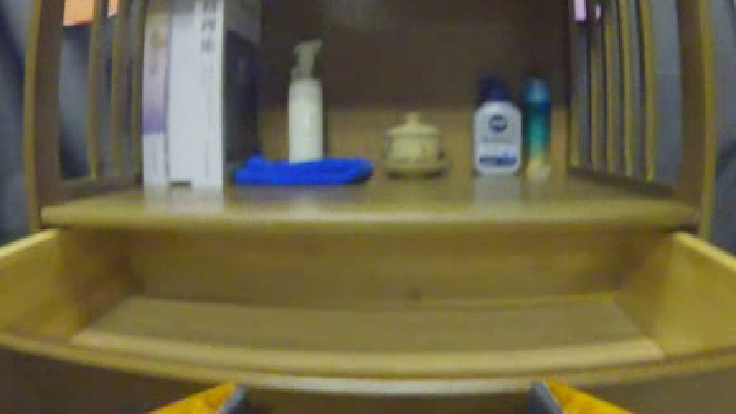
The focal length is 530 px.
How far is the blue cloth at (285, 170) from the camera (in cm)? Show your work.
Actual span: about 15.1 cm
Opposite edges: (236, 170), (372, 172)
Apparent span = sqrt((372 - 236)^2 + (172 - 170)^2) = 136 px
Distance = focal length * actual span / apparent span = 530 * 15.1 / 136 = 58.8 cm
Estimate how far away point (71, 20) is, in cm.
100.6
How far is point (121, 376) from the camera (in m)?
0.147
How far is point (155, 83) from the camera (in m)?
0.547
